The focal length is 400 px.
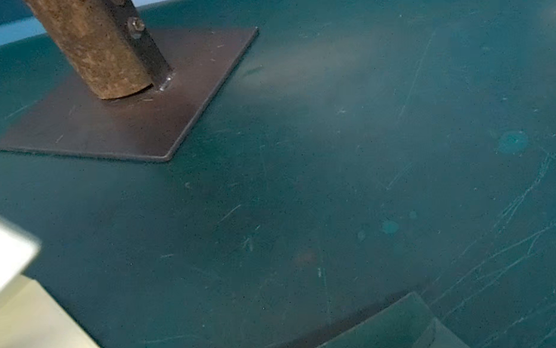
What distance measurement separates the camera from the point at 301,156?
26.7 centimetres

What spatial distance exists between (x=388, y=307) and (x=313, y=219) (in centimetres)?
6.7

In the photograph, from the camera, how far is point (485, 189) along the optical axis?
0.664ft

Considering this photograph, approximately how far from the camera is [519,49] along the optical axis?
0.268 meters

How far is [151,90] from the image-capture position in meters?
0.359

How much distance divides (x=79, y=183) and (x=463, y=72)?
275mm

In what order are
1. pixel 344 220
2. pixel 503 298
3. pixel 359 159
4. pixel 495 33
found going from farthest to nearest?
pixel 495 33 > pixel 359 159 > pixel 344 220 > pixel 503 298

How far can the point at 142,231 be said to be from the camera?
268mm

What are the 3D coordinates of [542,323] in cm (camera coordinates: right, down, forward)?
(11.3, 6.1, 15.0)

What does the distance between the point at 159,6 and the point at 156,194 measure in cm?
27.2

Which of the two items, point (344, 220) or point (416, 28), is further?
point (416, 28)

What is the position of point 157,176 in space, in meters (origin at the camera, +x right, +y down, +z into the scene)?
(-0.073, 0.001, 0.297)

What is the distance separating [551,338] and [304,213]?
14.0cm

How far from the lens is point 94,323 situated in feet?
0.771

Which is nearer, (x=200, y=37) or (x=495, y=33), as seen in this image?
(x=495, y=33)

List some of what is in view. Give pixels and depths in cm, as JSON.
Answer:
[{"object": "brown metal plate", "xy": [130, 116], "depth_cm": 34.8}]

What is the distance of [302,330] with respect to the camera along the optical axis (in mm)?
190

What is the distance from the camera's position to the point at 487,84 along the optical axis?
0.255 metres
